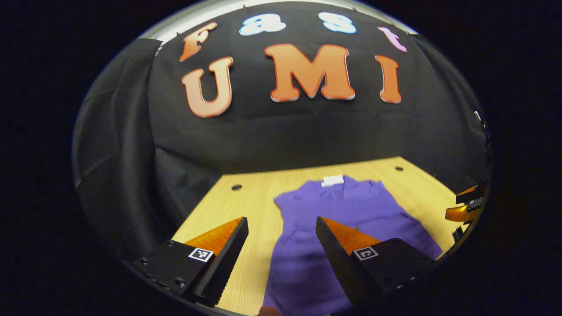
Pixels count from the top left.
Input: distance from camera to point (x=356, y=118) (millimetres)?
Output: Approx. 578 millimetres.
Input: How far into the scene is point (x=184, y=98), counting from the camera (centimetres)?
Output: Approx. 56.1 centimetres.
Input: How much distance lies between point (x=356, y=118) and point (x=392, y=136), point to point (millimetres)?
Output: Approx. 285 millimetres.
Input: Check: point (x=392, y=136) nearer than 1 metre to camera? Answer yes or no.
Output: Yes.
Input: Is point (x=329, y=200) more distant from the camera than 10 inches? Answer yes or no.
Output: Yes.
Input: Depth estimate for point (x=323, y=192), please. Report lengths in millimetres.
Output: Approx. 552 millimetres.
